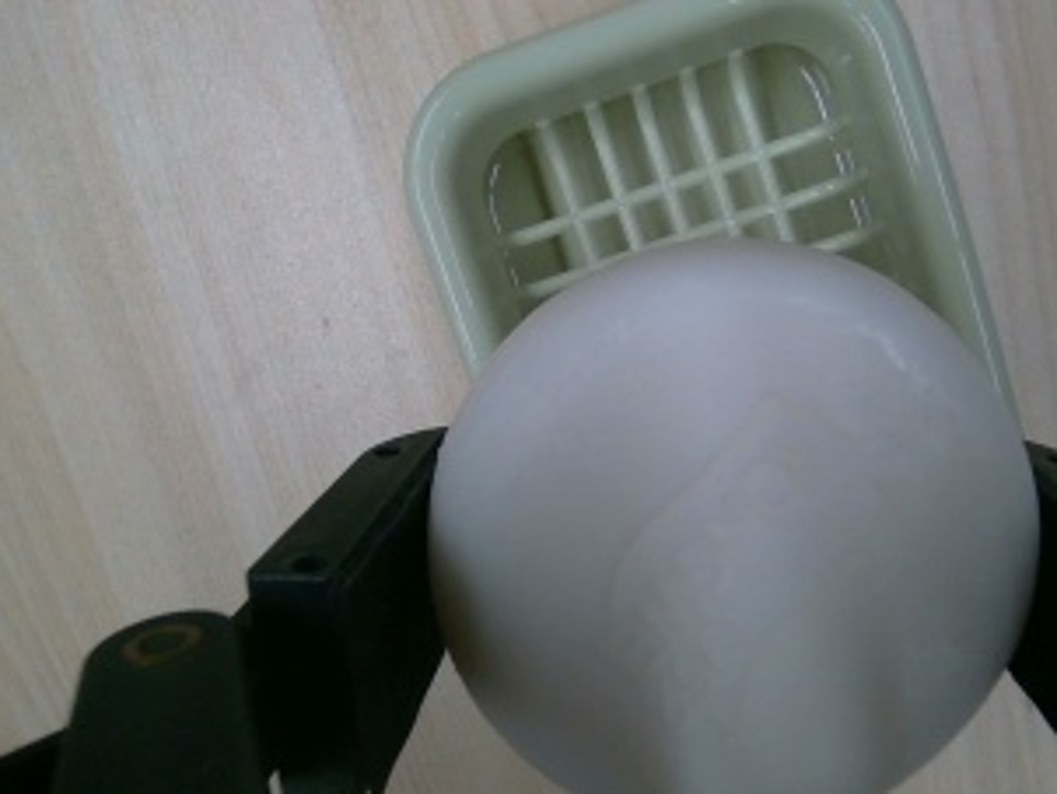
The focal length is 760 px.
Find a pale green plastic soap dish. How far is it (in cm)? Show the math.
Location: (680, 120)
Edge pixels: (411, 201), (957, 201)
Size in pixels = 957 − 411 = 546 px
Physical size ≈ 8.9 cm
Depth = focal length × physical size / size in pixels = 760 × 8.9 / 546 = 12.4 cm
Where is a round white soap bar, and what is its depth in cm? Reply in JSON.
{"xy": [736, 515], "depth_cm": 6.6}
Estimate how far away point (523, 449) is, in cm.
6.8
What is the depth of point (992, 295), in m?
0.16
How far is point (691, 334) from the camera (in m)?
0.07
